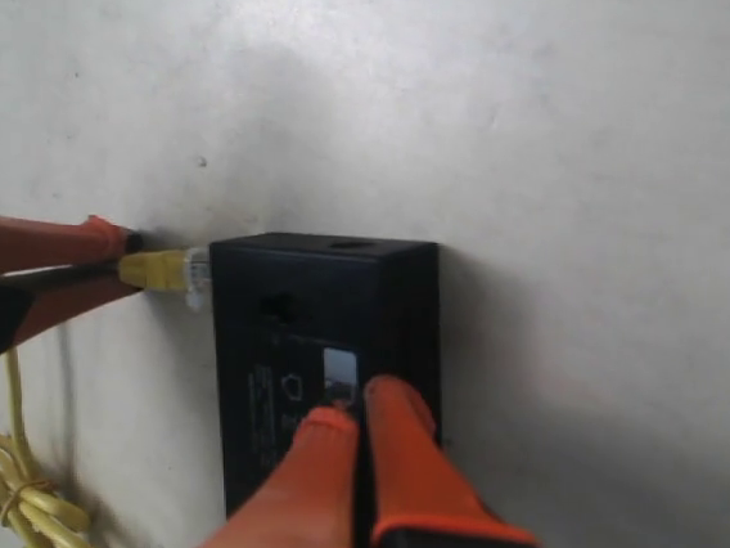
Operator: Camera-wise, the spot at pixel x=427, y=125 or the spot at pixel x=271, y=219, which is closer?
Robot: the spot at pixel x=427, y=125
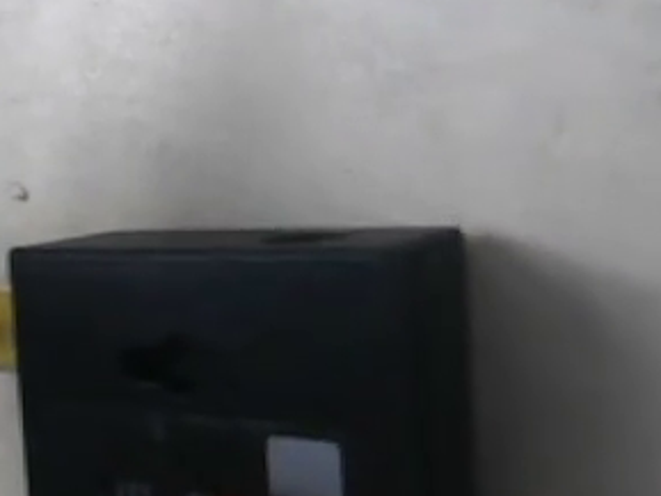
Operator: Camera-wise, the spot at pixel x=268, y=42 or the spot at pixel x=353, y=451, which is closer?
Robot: the spot at pixel x=353, y=451
